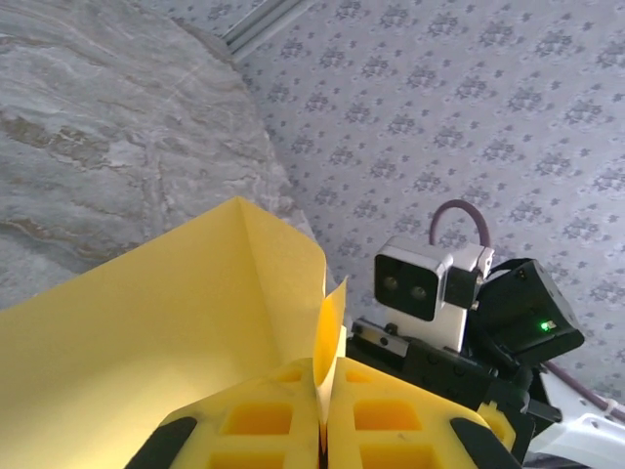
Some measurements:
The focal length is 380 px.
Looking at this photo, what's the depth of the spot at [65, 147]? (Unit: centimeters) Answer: About 37.1 cm.
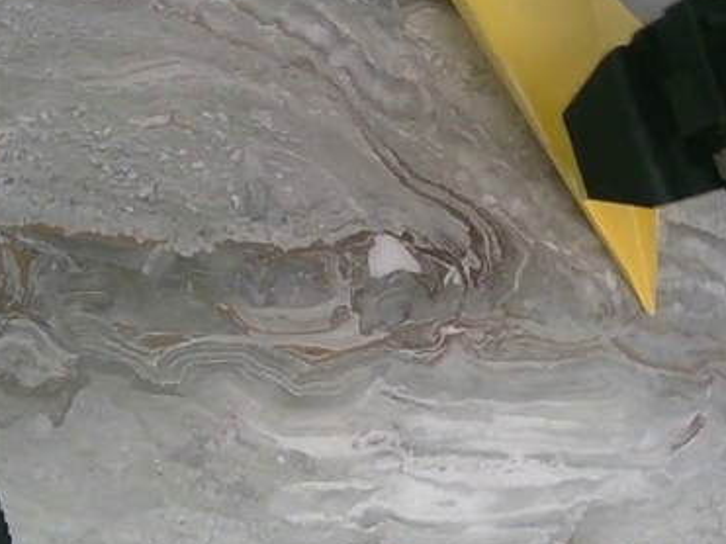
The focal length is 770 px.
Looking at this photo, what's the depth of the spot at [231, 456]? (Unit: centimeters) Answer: About 25.9 cm.
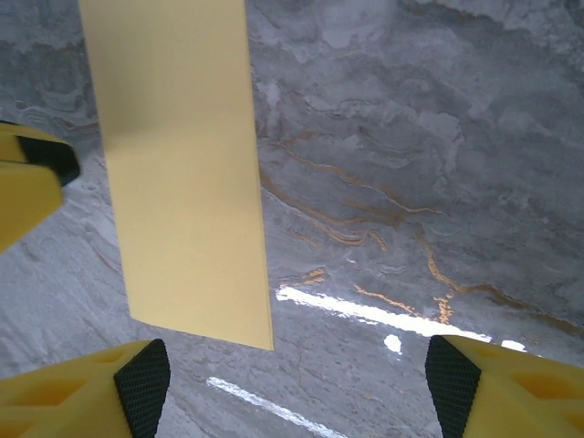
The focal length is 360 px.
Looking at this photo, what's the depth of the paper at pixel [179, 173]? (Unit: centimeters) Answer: About 16.5 cm.
